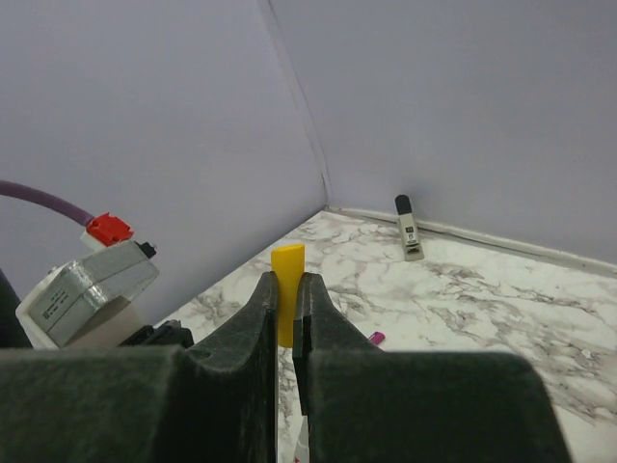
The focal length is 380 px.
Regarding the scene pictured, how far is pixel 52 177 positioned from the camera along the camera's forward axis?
0.58m

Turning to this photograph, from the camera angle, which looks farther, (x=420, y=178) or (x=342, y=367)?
(x=420, y=178)

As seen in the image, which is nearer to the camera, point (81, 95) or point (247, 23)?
point (81, 95)

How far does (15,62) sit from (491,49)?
0.65 m

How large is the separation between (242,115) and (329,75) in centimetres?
18.9

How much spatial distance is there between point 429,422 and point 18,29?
704mm

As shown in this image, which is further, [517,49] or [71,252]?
[71,252]

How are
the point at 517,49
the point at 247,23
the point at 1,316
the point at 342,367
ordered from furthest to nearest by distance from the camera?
the point at 247,23, the point at 517,49, the point at 1,316, the point at 342,367

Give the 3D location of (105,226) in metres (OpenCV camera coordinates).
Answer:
(-0.108, -0.004, 0.198)

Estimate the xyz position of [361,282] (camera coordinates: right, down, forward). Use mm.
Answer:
(86, 82, 643)

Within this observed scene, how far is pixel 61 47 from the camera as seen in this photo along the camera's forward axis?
55.4 centimetres

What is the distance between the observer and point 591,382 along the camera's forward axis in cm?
39.3

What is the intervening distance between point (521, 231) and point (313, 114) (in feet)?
1.56

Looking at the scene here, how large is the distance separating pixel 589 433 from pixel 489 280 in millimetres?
240

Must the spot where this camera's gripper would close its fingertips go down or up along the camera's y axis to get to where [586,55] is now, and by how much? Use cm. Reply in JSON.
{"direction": "up", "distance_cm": 22.5}

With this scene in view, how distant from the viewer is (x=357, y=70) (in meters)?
0.69

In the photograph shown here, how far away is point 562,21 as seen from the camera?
43.7cm

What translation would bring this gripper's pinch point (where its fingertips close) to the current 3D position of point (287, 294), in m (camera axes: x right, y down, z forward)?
(-0.001, 0.003, -0.019)

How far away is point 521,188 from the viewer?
1.893ft

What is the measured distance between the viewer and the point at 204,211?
753mm

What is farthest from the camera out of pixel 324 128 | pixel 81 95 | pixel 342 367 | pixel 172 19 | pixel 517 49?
pixel 324 128

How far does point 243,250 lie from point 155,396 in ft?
2.66

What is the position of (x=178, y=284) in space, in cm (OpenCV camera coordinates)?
(-26.0, 10.0, 74.9)

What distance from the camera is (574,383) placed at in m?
0.40

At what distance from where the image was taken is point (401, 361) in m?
0.03

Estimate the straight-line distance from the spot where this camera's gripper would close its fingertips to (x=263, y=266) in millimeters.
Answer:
631

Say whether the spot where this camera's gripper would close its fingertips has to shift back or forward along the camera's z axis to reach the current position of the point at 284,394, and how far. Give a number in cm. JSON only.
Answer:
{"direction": "back", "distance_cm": 5.1}
